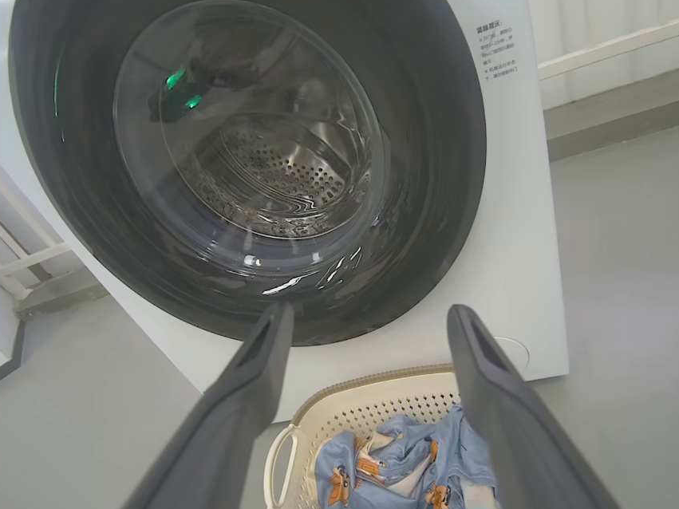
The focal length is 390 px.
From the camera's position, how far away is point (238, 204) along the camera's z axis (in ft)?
1.695

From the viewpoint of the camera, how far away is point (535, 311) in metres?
0.488

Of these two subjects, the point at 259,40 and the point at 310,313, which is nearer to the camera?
the point at 259,40

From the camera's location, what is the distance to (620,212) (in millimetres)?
829

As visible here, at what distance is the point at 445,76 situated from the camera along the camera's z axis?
0.328 metres

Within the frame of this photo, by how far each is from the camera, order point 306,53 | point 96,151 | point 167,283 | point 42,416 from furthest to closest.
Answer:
point 42,416
point 167,283
point 96,151
point 306,53

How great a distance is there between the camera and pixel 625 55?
3.975ft

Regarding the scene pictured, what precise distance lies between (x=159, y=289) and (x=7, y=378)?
132.8 cm

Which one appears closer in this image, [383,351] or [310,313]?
[310,313]

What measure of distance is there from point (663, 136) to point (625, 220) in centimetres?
42.8

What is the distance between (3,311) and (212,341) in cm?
153.2

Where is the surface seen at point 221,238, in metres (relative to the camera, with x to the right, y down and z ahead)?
(-0.157, -0.021, 0.532)

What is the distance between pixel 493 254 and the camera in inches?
17.71

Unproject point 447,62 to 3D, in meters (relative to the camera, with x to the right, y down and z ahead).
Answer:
(0.087, -0.155, 0.322)

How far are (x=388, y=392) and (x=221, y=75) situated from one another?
440 millimetres

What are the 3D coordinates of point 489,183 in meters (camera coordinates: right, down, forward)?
(0.156, -0.074, 0.408)

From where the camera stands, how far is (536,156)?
0.388m

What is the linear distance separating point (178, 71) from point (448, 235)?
0.322m

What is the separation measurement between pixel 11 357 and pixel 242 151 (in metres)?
1.501

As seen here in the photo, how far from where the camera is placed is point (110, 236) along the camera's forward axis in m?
0.481

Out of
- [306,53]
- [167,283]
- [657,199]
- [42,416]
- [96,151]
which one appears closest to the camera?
[306,53]

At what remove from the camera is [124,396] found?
99.1 cm

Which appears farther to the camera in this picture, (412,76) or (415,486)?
(415,486)
